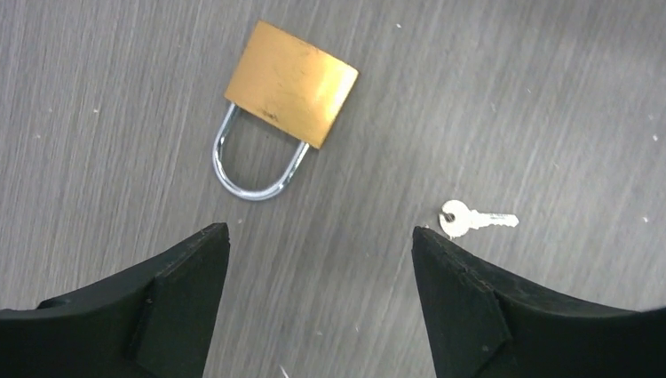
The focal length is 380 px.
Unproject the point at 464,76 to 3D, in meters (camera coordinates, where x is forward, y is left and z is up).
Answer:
(0.220, -0.076, 0.064)

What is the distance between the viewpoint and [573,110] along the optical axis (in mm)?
214

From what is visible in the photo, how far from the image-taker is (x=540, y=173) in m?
0.220

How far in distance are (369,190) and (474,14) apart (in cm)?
11.6

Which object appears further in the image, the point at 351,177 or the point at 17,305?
the point at 17,305

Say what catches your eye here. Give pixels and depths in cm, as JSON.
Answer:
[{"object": "brass padlock", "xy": [291, 82], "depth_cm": 21.7}, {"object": "small silver key", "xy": [473, 219], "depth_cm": 22.7}]

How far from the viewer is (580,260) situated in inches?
8.76

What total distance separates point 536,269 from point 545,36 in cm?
13.2

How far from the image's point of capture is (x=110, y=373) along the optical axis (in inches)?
2.66

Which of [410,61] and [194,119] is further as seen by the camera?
[194,119]

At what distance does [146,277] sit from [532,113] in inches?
8.35

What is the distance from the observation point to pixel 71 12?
0.817 feet

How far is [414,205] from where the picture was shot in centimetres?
23.2

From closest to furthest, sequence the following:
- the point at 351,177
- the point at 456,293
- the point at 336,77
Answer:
the point at 456,293 < the point at 336,77 < the point at 351,177

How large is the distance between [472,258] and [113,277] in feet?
0.306

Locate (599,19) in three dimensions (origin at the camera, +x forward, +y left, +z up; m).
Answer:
(0.208, -0.144, 0.092)

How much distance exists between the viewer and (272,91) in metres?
0.219

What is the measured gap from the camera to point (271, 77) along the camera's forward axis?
21.8 centimetres
